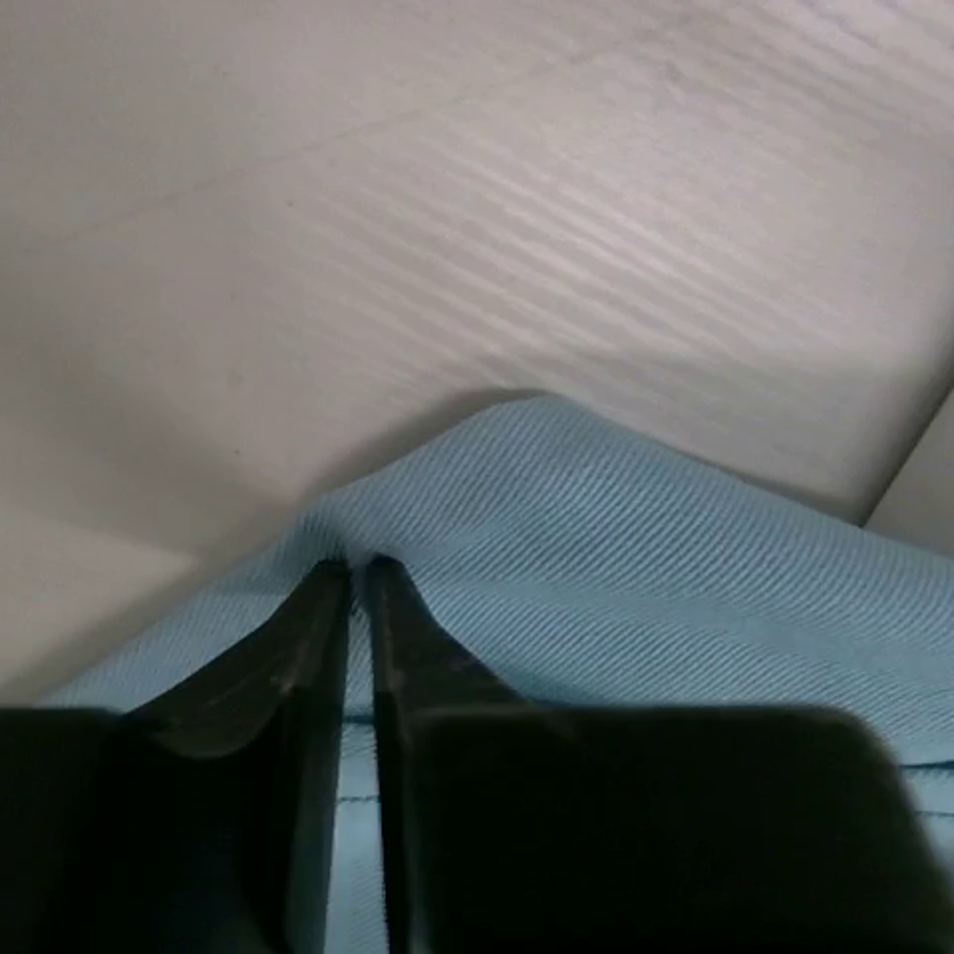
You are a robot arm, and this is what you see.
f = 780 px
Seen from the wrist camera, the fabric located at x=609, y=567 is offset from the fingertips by 0.04 metres right.
